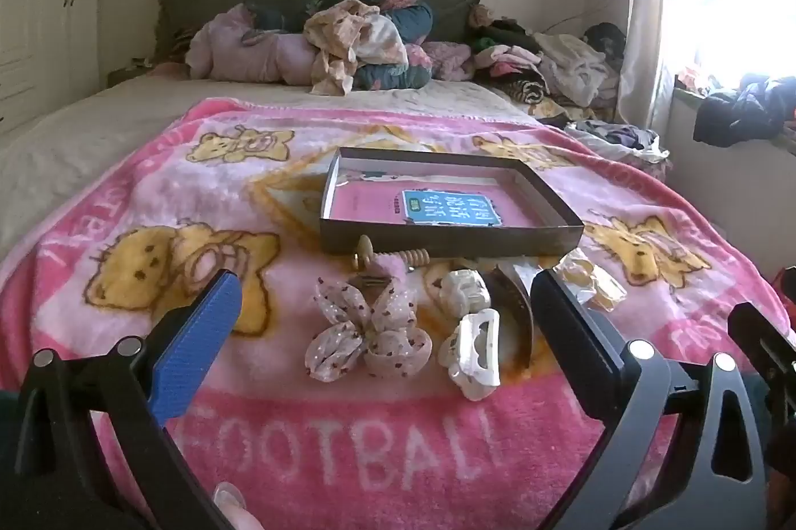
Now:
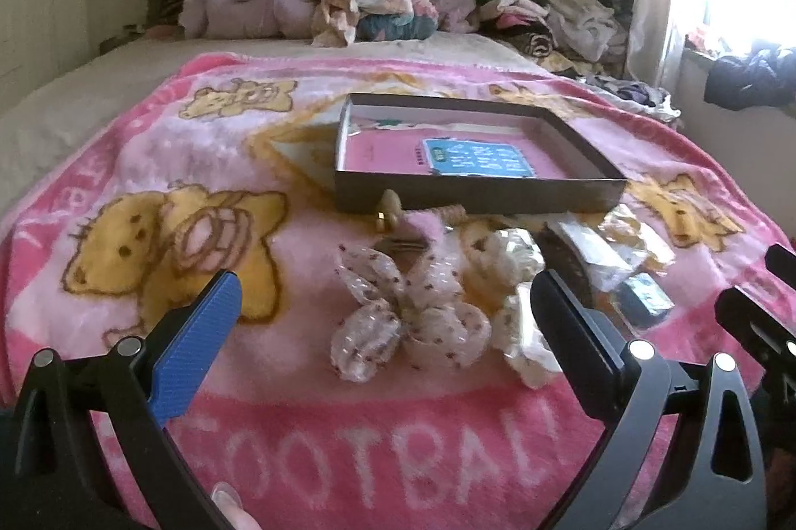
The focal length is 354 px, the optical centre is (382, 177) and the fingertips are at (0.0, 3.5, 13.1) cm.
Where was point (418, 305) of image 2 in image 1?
[377, 328]
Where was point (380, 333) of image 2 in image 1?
[345, 346]
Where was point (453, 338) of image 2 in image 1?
[401, 352]
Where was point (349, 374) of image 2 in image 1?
[318, 375]
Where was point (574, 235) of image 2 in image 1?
[524, 276]
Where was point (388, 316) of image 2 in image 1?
[353, 334]
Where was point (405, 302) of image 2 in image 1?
[368, 326]
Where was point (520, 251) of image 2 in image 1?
[470, 288]
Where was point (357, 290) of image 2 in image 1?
[330, 313]
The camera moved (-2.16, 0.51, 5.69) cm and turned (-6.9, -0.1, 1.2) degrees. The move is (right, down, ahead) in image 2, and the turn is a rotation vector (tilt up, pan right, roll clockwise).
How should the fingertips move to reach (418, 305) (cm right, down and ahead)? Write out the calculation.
Match in image 1: (377, 328)
Lens distortion: small
With the camera's turn undone = (377, 328) rotated by (6.9, 0.1, -1.2) degrees = (380, 280)
Parallax in x = 380 - 418 = -38 px
Pixels from centre = 380 - 382 = -2 px
Depth = (focal length * move right - pixels from centre * move ahead) / parallax = (354 * (-2.16) - (-2) * 5.69) / (-38) = (-764.64 - (-11.38)) / (-38) = -753.26 / (-38) = 19.8 cm
Right of the camera: about 2.1 cm
Down from the camera: about 7.6 cm
Offset = (right, down, depth) - fingertips = (2.1, 7.6, 19.8) - (0.0, 3.5, 13.1) = (2.1, 4.1, 6.7) cm
Would closing now pinch that exact spot? no
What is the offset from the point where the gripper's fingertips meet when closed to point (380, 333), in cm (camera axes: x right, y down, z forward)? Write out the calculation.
Match in image 1: (345, 346)
Lens distortion: too large to triangulate
Depth by eye: about 17.6 cm
Right of the camera: about -0.1 cm
Down from the camera: about 8.3 cm
Offset = (right, down, depth) - fingertips = (-0.1, 8.3, 17.6) - (0.0, 3.5, 13.1) = (-0.1, 4.8, 4.5) cm
Would closing now pinch that exact spot? no
